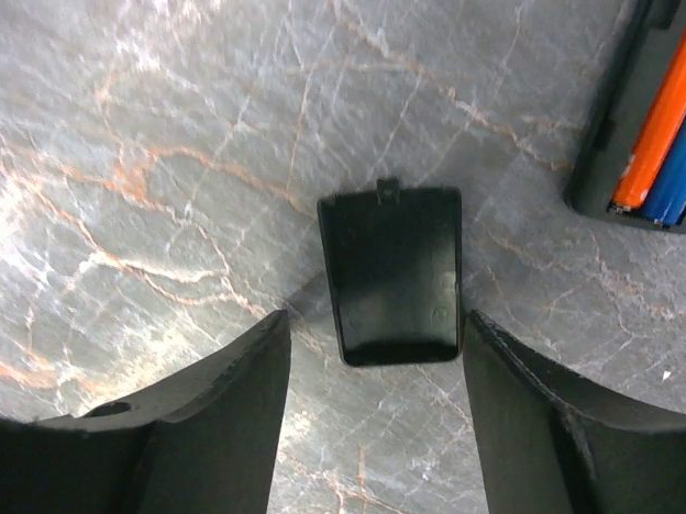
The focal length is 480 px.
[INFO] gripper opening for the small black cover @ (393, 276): 1.6 inches
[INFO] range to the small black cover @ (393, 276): 5.5 inches
